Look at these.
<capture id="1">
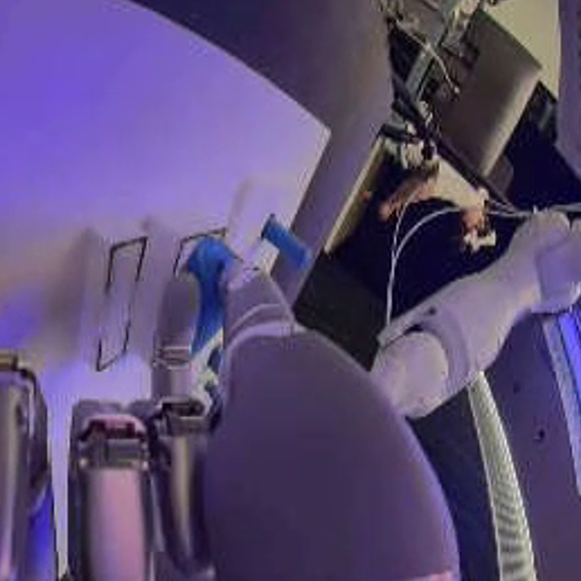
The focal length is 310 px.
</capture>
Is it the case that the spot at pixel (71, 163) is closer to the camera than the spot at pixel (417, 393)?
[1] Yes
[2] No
1
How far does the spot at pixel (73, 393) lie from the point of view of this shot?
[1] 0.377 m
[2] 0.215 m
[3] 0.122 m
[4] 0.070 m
3
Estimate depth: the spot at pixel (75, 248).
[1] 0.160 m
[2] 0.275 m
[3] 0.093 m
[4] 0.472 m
3
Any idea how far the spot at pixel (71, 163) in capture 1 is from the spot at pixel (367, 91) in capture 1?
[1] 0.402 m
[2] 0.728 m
1
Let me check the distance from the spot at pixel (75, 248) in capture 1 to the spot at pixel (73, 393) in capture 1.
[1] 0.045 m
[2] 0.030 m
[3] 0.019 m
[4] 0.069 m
4
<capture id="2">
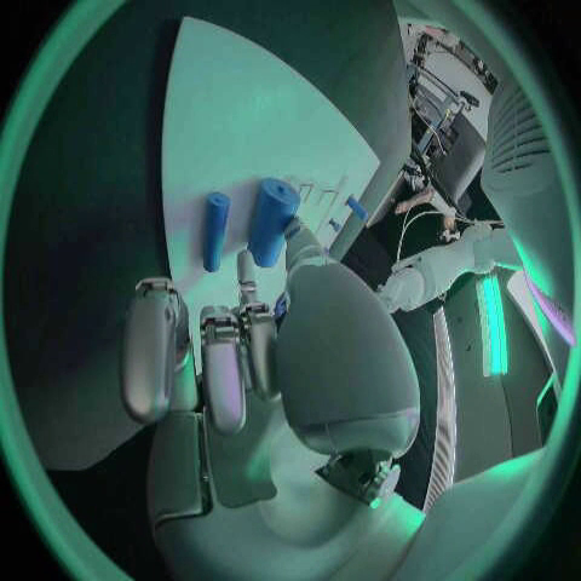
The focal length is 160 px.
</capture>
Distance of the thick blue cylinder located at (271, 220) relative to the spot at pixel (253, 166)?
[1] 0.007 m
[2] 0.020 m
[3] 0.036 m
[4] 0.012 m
3
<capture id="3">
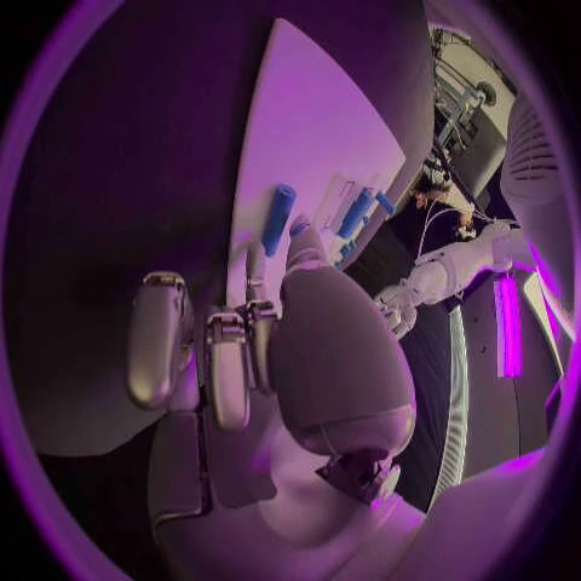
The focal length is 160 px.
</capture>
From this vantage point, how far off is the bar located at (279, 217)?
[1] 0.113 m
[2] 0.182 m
1
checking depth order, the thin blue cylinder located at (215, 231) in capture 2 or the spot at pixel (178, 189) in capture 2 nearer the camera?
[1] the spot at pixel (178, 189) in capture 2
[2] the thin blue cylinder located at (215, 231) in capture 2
1
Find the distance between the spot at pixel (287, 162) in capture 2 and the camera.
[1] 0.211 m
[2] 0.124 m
2
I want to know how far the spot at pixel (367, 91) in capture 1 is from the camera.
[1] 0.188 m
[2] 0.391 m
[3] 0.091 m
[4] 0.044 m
2
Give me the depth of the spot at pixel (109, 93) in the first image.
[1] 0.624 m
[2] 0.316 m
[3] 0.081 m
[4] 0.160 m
3
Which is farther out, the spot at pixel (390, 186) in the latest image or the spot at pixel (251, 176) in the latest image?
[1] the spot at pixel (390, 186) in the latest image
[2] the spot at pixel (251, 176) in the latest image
1
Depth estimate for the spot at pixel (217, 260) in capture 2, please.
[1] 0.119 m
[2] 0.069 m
1
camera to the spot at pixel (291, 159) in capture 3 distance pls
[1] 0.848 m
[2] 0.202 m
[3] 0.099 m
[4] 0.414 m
3
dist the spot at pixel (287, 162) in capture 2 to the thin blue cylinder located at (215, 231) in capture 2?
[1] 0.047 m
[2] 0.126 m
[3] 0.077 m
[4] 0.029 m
3
